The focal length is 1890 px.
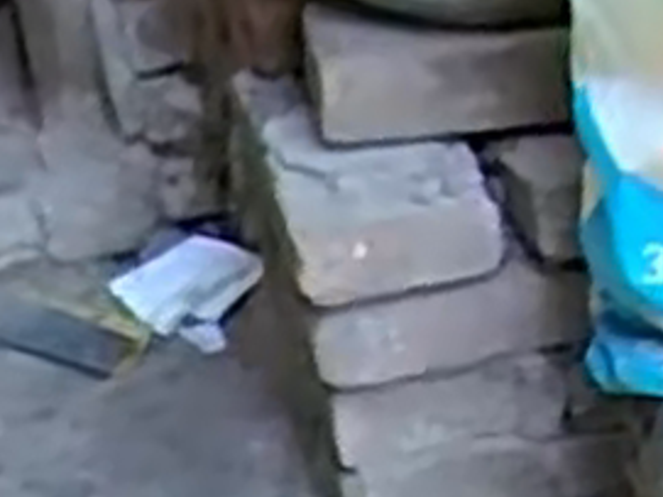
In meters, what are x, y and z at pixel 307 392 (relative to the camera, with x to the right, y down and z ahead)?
(-0.016, 0.096, 1.263)

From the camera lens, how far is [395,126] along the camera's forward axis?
3.397 feet

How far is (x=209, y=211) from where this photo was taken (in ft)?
4.722

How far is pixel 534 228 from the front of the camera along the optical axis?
1.020 metres

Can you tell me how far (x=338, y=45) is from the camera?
103.5 centimetres

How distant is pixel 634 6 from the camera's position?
870 millimetres

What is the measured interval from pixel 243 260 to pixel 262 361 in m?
0.118

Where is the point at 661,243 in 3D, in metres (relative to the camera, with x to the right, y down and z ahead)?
(0.159, -0.002, 0.900)

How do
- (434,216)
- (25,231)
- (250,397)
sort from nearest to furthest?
(434,216)
(250,397)
(25,231)

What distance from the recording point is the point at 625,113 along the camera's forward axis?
89.9cm

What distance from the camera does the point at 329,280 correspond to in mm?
1030

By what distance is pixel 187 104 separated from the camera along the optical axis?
1.411 meters

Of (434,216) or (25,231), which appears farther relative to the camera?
(25,231)

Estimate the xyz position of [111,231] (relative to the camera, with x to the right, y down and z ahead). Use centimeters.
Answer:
(-16.8, -1.3, 146.7)

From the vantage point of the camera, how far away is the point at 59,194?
4.839ft

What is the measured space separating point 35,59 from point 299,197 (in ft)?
1.731

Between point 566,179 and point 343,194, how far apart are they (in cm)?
12.4

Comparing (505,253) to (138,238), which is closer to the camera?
(505,253)

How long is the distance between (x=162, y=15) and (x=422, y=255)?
0.452 metres

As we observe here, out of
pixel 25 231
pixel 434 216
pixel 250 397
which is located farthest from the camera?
pixel 25 231

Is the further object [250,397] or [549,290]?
[250,397]

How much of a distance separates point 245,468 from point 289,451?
0.103 ft

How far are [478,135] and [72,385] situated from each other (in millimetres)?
458
